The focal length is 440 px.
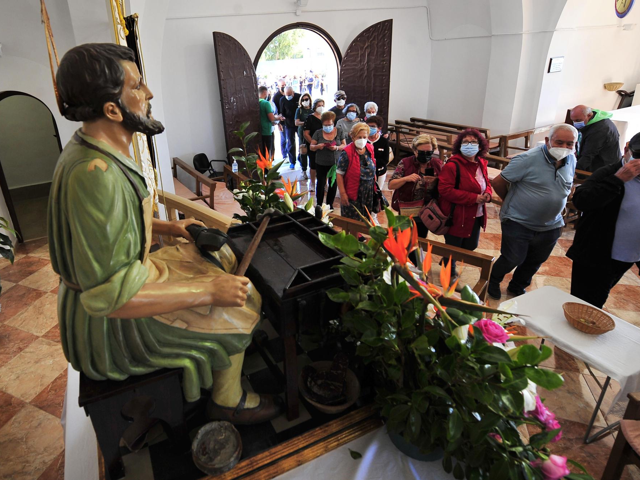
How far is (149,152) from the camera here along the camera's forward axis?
3.49 meters

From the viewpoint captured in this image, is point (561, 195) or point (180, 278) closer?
point (180, 278)

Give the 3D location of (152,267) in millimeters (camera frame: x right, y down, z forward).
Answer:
(-493, 81, 1316)

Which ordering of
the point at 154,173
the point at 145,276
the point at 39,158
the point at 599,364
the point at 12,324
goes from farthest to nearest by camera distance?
1. the point at 39,158
2. the point at 12,324
3. the point at 154,173
4. the point at 599,364
5. the point at 145,276

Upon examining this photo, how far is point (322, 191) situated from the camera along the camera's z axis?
6181mm

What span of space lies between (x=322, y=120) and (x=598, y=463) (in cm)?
466

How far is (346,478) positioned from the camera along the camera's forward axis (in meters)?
1.40

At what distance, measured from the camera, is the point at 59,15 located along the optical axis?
3702mm

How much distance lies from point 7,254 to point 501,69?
875cm

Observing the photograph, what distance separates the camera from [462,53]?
9.49 metres

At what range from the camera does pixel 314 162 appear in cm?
709

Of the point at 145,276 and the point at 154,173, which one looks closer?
the point at 145,276

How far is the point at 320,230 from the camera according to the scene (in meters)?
1.84

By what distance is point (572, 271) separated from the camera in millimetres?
3270

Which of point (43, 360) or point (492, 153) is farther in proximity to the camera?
point (492, 153)

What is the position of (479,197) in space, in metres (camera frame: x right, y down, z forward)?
(1.34, -0.36, 3.68)

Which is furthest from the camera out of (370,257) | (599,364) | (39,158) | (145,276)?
(39,158)

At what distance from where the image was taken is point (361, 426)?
1.56 meters

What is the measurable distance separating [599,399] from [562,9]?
25.7 feet

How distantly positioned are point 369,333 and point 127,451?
92cm

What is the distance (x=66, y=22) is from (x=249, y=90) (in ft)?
13.5

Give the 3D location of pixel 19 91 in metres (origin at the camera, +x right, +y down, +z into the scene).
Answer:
(-3.27, -1.62, 4.91)

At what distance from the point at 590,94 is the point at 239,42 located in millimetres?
8126
